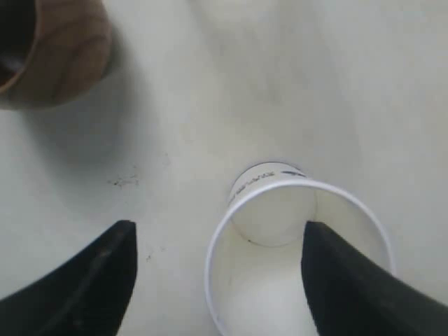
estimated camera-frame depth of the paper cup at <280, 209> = 208 millimetres.
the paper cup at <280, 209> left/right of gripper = Right.
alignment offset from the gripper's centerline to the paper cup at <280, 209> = 36 millimetres right; 33 millimetres down.
